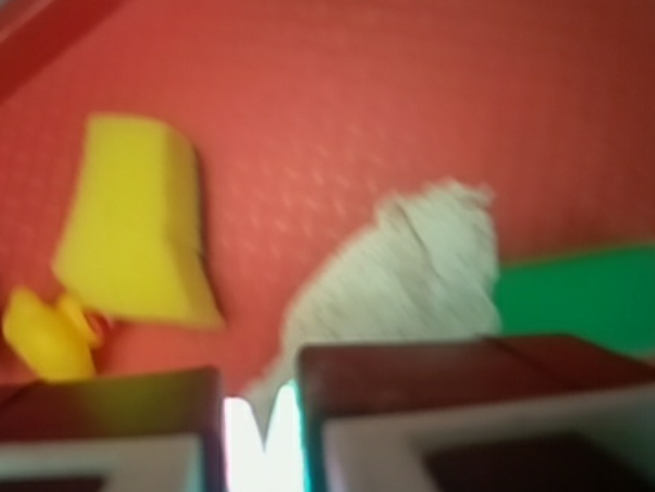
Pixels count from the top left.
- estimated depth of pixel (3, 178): 6.2 inches
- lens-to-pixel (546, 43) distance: 5.9 inches
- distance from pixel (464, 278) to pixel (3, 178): 5.8 inches
